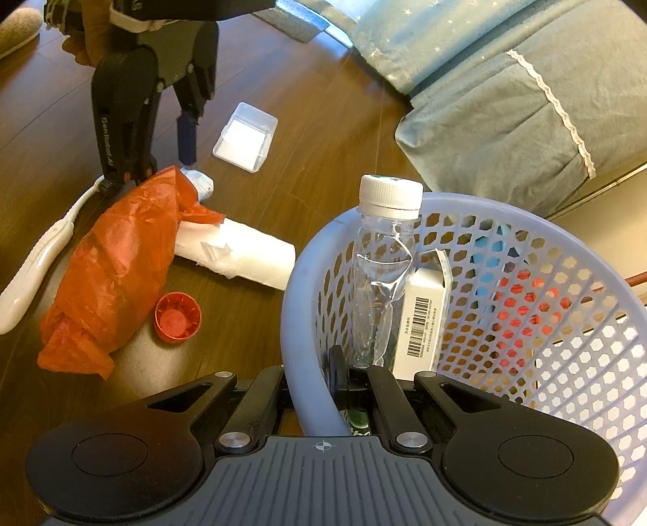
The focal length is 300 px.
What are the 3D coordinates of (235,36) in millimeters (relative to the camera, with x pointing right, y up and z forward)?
(-155, 420, 388)

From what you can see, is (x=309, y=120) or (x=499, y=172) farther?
(x=499, y=172)

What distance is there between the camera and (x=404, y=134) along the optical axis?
2.031ft

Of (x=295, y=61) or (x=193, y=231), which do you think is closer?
(x=193, y=231)

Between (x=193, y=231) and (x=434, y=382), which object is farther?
(x=193, y=231)

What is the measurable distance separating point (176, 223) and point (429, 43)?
940 millimetres

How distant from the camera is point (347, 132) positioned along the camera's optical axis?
1.504ft

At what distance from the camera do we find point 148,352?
7.32 inches

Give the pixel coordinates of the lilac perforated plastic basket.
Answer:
[566,283]

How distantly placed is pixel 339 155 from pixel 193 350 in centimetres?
33.5

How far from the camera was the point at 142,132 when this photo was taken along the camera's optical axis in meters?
0.147

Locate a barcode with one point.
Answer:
(421, 318)

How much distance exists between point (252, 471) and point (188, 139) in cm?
24.2

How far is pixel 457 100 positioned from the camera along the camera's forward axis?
1.868 ft

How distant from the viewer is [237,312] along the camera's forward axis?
0.790ft

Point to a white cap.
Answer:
(391, 197)

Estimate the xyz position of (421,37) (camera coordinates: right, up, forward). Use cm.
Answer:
(30.7, 74.0, 68.0)

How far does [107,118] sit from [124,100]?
0.050 feet

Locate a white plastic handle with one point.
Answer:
[37,259]

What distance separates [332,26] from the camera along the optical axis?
712 mm

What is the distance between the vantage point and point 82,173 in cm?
18.2
